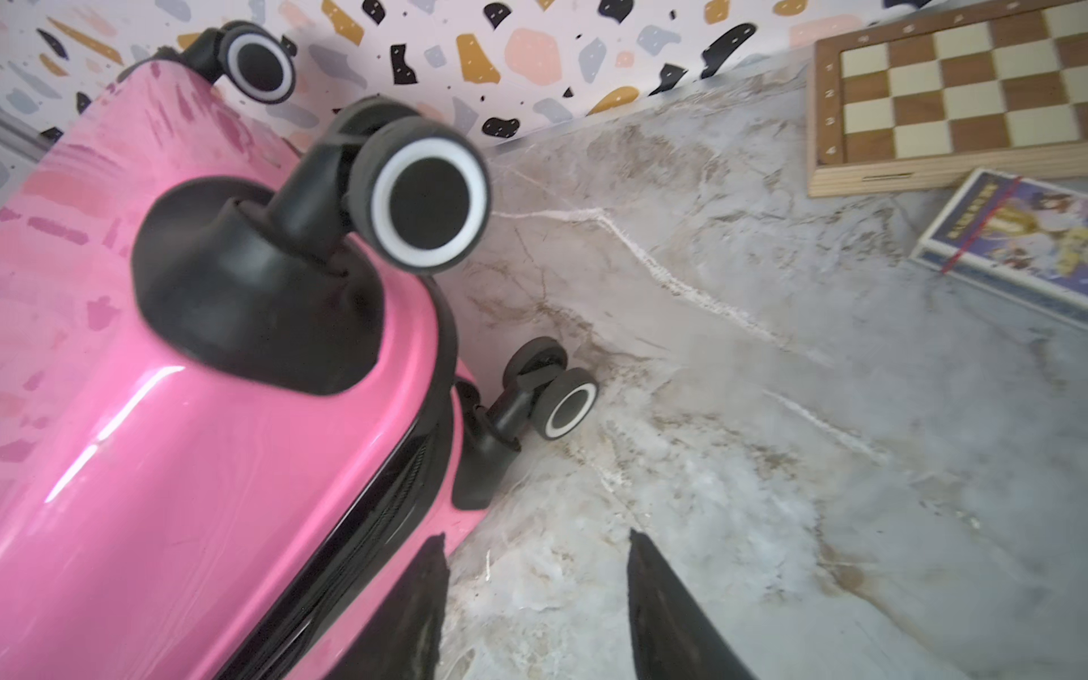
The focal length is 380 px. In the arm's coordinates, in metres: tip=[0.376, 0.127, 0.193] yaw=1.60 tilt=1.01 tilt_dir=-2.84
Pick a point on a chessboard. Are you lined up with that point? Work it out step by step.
Chessboard: at (950, 93)
Going straight down, the gripper lands at: (648, 557)
Offset right in the picture ≈ 0.227 m
Offset up in the picture ≈ 0.245 m
Picture right, in the arm's axes = (cos(yaw), sin(yaw)) = (cos(1.60), sin(1.60)) = (-0.029, 1.000)
Picture up, in the arm's axes = (-sin(yaw), cos(yaw)) = (-1.000, -0.029)
Move = offset right × picture right + offset up × picture up = 0.227 × (-0.029, 1.000) + 0.245 × (-1.000, -0.029) = (-0.252, 0.220) m
New position = tip + move = (0.376, 0.127) + (-0.252, 0.220) = (0.124, 0.347) m
Length of the move = √((-0.252)² + 0.220²) = 0.335 m
Lined up (within 0.02 m)? 0.335 ≥ 0.02, so no
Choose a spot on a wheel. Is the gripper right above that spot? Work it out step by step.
Wheel: at (568, 398)
Going straight down, the gripper lands at: (648, 557)
Offset right in the picture ≈ -0.033 m
Offset up in the picture ≈ 0.087 m
Picture right, in the arm's axes = (cos(yaw), sin(yaw)) = (cos(1.60), sin(1.60)) = (-0.029, 1.000)
Picture up, in the arm's axes = (-sin(yaw), cos(yaw)) = (-1.000, -0.029)
Move = offset right × picture right + offset up × picture up = -0.033 × (-0.029, 1.000) + 0.087 × (-1.000, -0.029) = (-0.086, -0.036) m
New position = tip + move = (0.376, 0.127) + (-0.086, -0.036) = (0.290, 0.091) m
Length of the move = √((-0.086)² + (-0.036)²) = 0.093 m
Lined up (within 0.02 m)? 0.093 ≥ 0.02, so no
